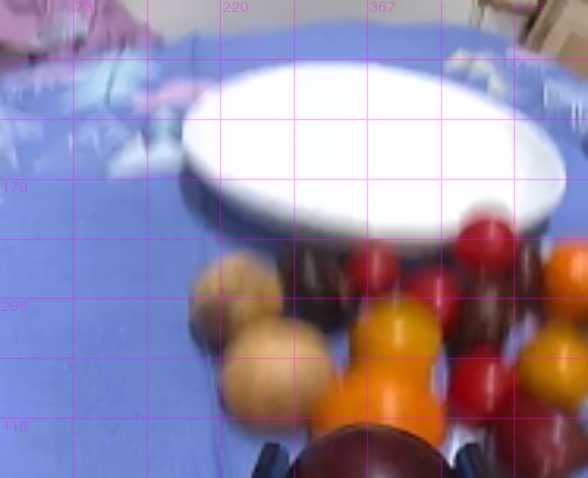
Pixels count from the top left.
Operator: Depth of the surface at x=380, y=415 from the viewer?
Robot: Around 166 mm.
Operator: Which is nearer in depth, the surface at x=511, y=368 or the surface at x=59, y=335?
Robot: The surface at x=511, y=368.
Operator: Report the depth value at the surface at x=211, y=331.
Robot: Around 223 mm.
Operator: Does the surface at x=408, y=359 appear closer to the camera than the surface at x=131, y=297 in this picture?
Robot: Yes.
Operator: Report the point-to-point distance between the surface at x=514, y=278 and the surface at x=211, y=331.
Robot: Around 141 mm.
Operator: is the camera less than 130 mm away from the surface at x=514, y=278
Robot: No.
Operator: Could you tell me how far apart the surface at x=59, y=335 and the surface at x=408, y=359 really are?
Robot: Around 166 mm.
